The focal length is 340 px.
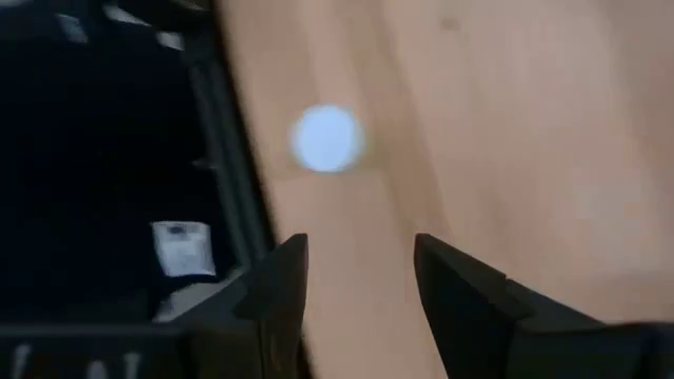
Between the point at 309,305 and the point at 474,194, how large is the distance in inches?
4.56

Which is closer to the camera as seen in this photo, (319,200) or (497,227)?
(497,227)

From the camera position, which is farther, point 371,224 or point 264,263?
point 371,224

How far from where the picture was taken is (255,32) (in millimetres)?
207

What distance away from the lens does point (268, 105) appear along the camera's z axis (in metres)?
0.207

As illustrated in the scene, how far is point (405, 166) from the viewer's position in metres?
0.187

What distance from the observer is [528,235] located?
173 millimetres

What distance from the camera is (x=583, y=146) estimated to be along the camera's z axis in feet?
0.539

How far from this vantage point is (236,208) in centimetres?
21.4

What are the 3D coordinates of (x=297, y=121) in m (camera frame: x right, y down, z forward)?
(-0.022, -0.040, 0.203)

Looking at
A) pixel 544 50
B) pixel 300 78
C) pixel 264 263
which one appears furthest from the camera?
pixel 300 78

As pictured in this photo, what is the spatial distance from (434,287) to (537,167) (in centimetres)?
11.5

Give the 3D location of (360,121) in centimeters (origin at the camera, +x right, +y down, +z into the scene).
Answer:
(1.4, -3.8, 19.3)

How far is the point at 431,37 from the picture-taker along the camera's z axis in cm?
18.0

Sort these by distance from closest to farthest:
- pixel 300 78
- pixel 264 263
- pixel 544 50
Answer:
pixel 264 263, pixel 544 50, pixel 300 78

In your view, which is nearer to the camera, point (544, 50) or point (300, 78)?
point (544, 50)

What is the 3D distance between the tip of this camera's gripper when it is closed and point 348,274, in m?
0.095

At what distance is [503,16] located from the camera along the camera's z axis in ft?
0.560

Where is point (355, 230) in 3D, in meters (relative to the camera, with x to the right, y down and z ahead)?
(0.012, 0.023, 0.197)

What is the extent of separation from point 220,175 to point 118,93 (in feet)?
0.285

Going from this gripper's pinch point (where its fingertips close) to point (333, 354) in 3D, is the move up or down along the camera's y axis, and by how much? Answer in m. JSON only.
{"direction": "down", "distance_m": 0.080}

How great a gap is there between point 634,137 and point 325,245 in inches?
6.41

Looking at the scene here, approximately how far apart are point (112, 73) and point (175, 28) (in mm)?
55

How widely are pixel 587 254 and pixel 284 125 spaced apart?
0.174 m

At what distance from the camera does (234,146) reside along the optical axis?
21.2 cm

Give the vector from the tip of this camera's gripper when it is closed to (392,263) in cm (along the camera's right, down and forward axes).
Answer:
(2.2, 2.3, 8.3)

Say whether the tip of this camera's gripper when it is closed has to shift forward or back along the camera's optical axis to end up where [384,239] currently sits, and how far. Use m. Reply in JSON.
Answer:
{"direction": "forward", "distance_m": 0.083}
